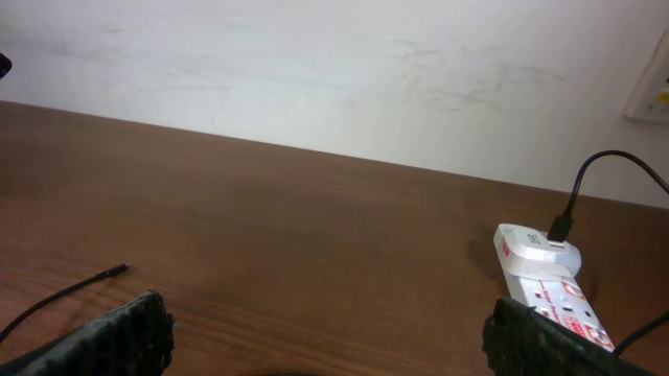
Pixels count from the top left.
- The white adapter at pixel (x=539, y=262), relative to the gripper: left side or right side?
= right
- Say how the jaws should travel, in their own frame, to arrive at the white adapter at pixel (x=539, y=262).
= 20.0 cm right; 13.1 cm down; 19.6 cm forward
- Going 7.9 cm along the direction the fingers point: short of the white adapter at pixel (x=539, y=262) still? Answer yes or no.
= Yes
